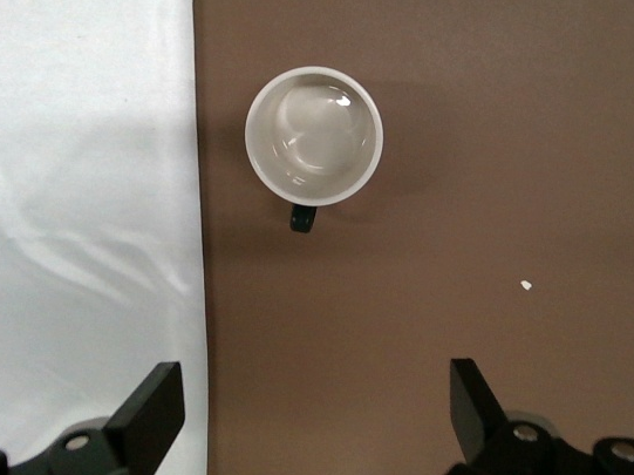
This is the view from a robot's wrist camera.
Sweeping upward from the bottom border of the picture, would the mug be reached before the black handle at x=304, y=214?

No

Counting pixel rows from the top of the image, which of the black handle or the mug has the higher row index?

The black handle

